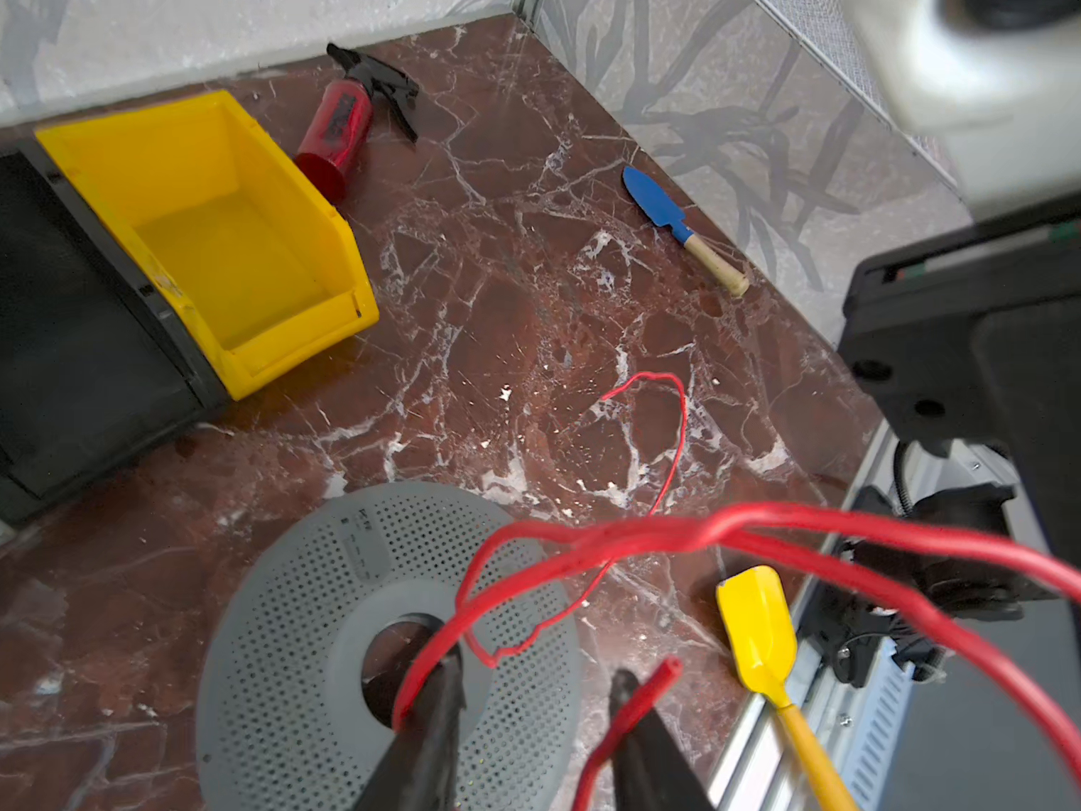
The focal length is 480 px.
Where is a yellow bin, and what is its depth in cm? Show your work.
Location: (183, 175)
Edge pixels: (145, 272), (291, 161)
Apparent size = sqrt((291 - 145)^2 + (272 - 161)^2) = 183 px
Real size: about 12.5 cm
Depth = focal length * real size / apparent size = 480 * 12.5 / 183 = 32.8 cm
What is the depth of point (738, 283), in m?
0.558
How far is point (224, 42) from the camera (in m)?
0.476
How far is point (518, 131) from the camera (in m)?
0.571
